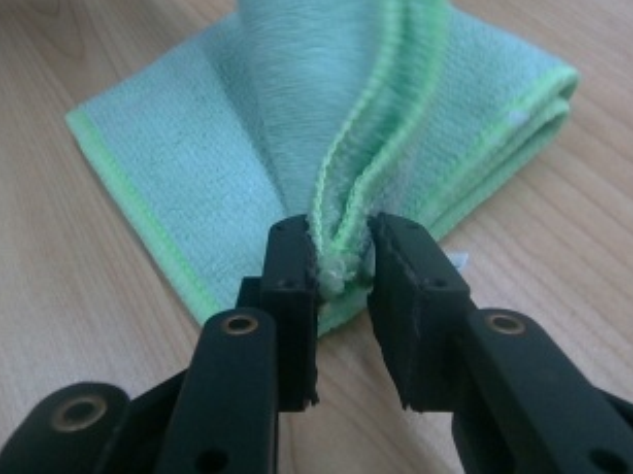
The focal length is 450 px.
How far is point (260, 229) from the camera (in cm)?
12.5
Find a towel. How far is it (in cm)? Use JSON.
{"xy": [215, 126], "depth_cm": 15.5}
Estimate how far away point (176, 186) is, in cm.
14.9
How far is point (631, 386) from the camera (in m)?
0.107
